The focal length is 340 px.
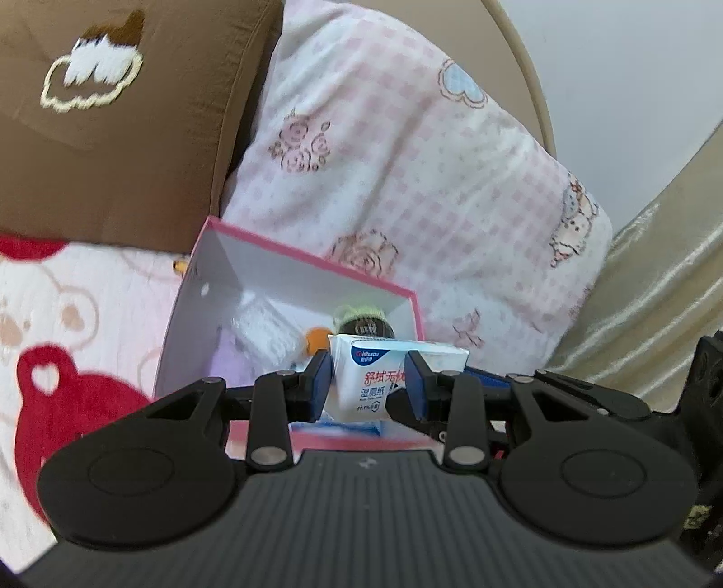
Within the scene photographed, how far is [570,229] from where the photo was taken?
1.602 feet

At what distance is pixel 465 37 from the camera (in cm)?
36.3

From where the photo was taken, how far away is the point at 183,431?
0.204ft

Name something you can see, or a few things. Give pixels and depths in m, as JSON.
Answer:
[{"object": "pink open box", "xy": [289, 258], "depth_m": 0.392}]

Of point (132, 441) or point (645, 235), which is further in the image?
point (645, 235)

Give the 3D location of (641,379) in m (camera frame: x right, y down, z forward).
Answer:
(0.684, 0.246, 0.599)

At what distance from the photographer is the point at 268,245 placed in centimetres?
37.3

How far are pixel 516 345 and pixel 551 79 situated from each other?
0.486m

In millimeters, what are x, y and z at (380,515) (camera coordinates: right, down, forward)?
(2, 39, 46)

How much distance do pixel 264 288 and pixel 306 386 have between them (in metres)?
0.357

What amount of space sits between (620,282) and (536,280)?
46.5cm

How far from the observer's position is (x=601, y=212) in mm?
490

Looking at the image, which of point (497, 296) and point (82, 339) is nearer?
point (82, 339)

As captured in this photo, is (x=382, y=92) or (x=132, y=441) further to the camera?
(x=382, y=92)

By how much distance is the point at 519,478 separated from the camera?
50 mm

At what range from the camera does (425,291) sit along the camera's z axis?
496mm

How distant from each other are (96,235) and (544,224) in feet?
2.076

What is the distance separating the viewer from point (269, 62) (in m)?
0.334
